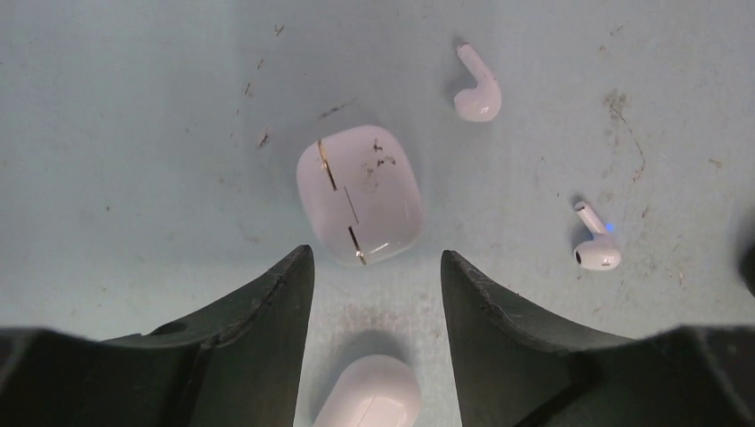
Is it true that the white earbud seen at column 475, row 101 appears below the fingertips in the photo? no
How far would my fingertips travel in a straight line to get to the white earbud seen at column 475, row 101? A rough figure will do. 7 cm
